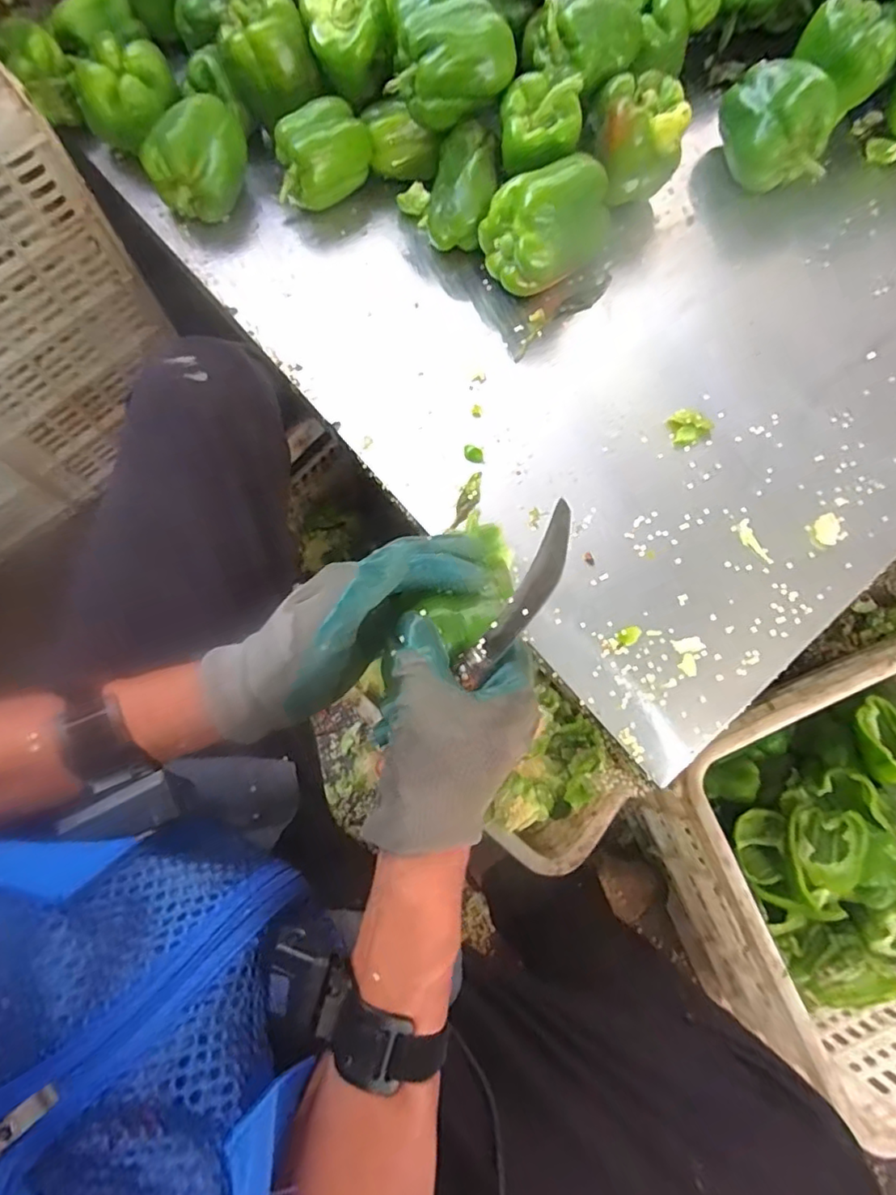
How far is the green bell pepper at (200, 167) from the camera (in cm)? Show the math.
Endpoints: (200, 93), (200, 224)
True size ≈ 13.2 cm
Apparent size = 224 - 93 = 131 px
Focal length ≈ 580 px
Distance from the camera = focal length × true size / apparent size = 580 × 13.2 / 131 = 58.4 cm
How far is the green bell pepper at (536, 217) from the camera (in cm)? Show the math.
Endpoints: (544, 166), (543, 292)
True size ≈ 12.2 cm
Apparent size = √((544 - 543)² + (292 - 166)²) = 126 px
Distance from the camera = focal length × true size / apparent size = 580 × 12.2 / 126 = 56.2 cm
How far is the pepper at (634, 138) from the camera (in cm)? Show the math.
Endpoints: (628, 72), (628, 204)
True size ≈ 13.4 cm
Apparent size = 204 - 72 = 132 px
Distance from the camera = focal length × true size / apparent size = 580 × 13.4 / 132 = 58.9 cm
